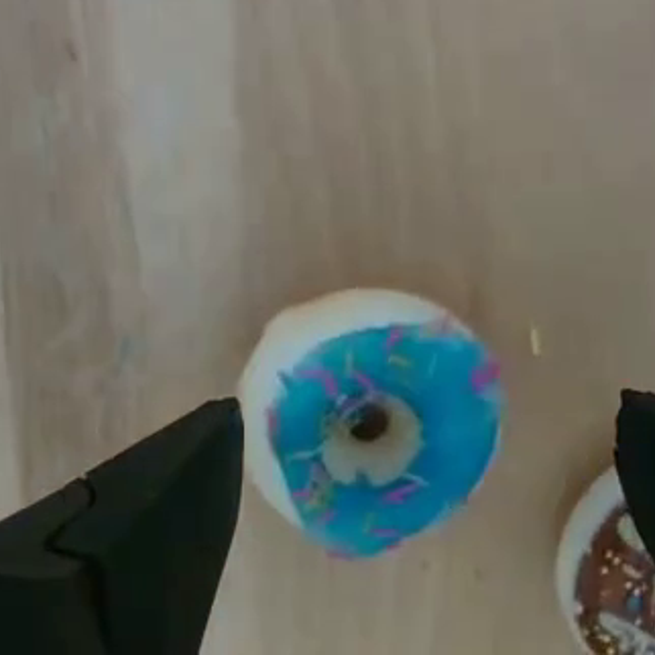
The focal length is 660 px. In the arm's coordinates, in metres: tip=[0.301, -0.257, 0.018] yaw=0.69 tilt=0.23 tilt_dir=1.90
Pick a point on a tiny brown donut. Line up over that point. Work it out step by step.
Tiny brown donut: pixel (625, 578)
Where the gripper would land: (415, 395)
Offset right in the image ≈ 0.040 m
Offset up in the image ≈ -0.035 m
Image right, in the arm's axes = (cos(yaw), sin(yaw)) = (cos(0.69), sin(0.69)) = (0.771, 0.637)
Image up, in the arm's axes = (-sin(yaw), cos(yaw)) = (-0.637, 0.771)
Move = offset right × image right + offset up × image up = 0.040 × (0.771, 0.637) + (-0.035) × (-0.637, 0.771) = (0.053, -0.002) m
Target = tip + move = (0.301, -0.257) + (0.053, -0.002) = (0.354, -0.259) m
Length of the move = √(0.053² + (-0.002)²) = 0.053 m
Lined up before the move (within 0.02 m)? 0.053 ≥ 0.02, so no
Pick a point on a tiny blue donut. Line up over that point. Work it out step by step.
Tiny blue donut: pixel (373, 424)
Where the gripper would land: (415, 395)
Offset right in the image ≈ -0.007 m
Offset up in the image ≈ -0.006 m
Image right, in the arm's axes = (cos(yaw), sin(yaw)) = (cos(0.69), sin(0.69)) = (0.771, 0.637)
Image up, in the arm's axes = (-sin(yaw), cos(yaw)) = (-0.637, 0.771)
Move = offset right × image right + offset up × image up = -0.007 × (0.771, 0.637) + (-0.006) × (-0.637, 0.771) = (-0.002, -0.009) m
Target = tip + move = (0.301, -0.257) + (-0.002, -0.009) = (0.299, -0.266) m
Length of the move = √((-0.002)² + (-0.009)²) = 0.009 m
Lined up before the move (within 0.02 m)? 0.009 < 0.02, so yes
